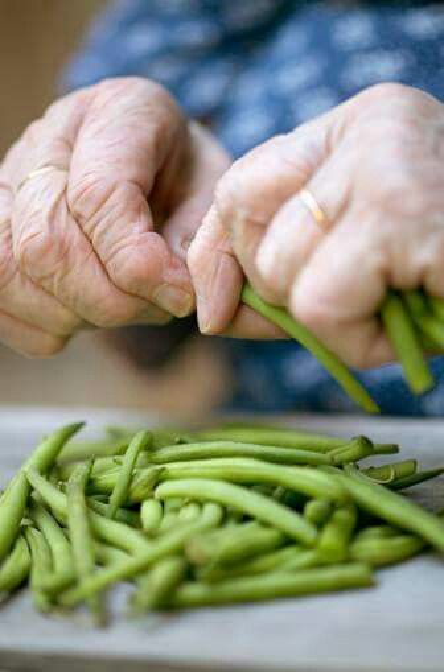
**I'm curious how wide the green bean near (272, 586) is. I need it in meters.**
0.007

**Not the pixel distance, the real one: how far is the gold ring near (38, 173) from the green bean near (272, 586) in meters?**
0.227

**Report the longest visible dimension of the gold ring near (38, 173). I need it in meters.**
0.021

